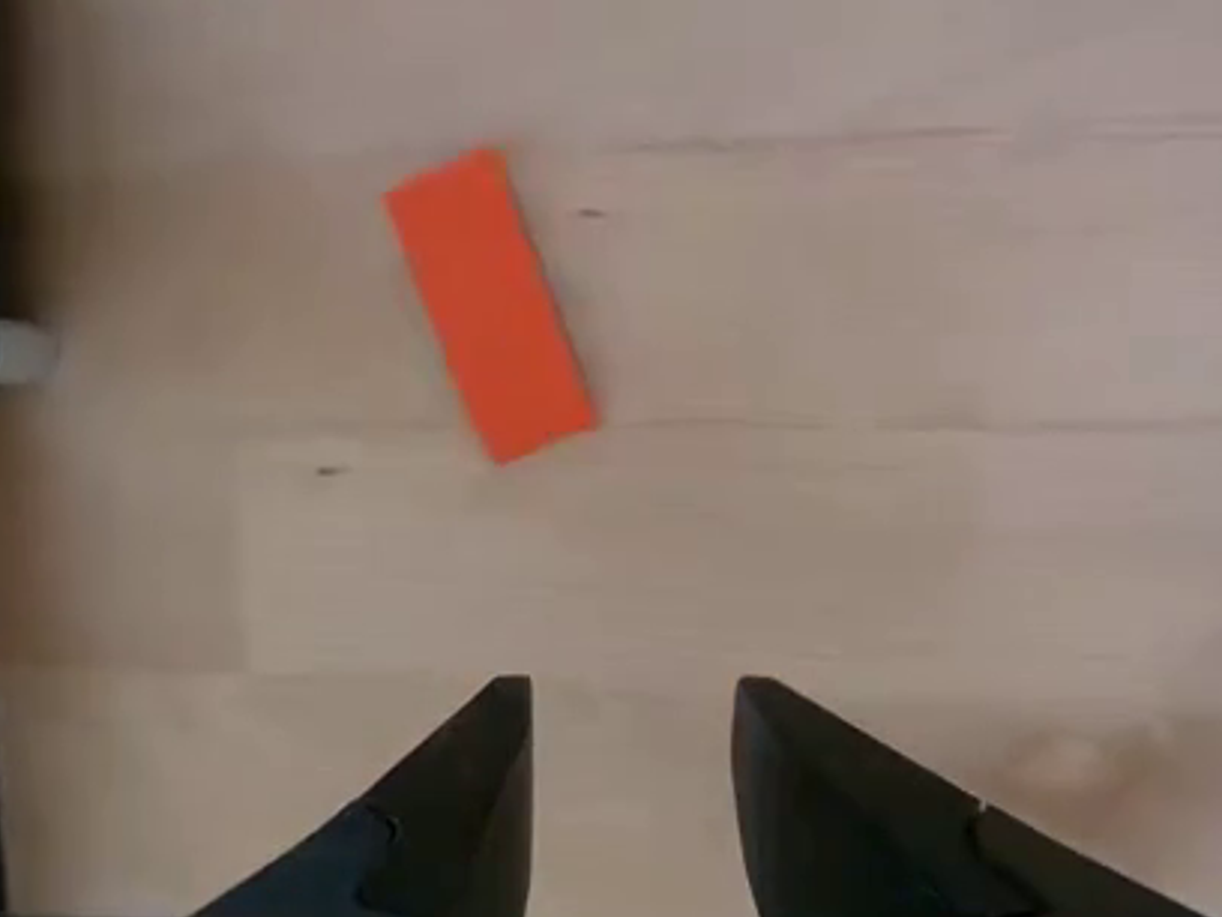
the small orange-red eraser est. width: 22 millimetres
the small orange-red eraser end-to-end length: 52 millimetres
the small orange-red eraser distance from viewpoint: 170 millimetres
